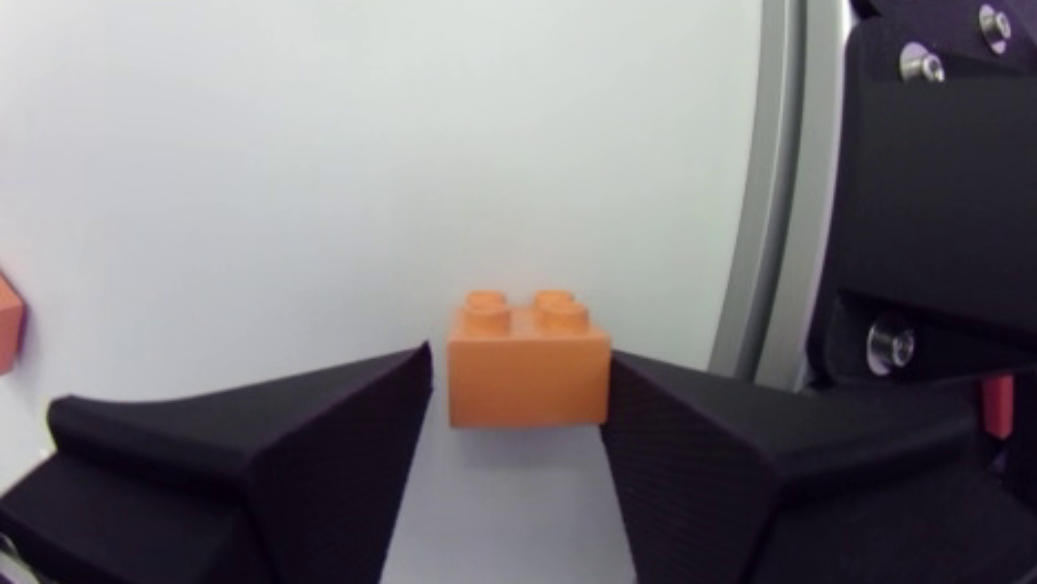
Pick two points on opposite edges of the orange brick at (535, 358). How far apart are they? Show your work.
Actual size ~ 3.0 cm
Edge pixels: (447, 358), (609, 358)
Size in pixels = 609 - 447 = 162 px
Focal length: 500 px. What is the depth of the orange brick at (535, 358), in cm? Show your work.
Depth = focal length * actual size / size in pixels = 500 * 3.0 / 162 = 9.3 cm
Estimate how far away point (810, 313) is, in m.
0.089
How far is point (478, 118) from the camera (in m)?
0.121
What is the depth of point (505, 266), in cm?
12.3
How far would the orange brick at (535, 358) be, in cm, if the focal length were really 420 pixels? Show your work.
Depth = focal length * actual size / size in pixels = 420 * 3.0 / 162 = 7.8 cm
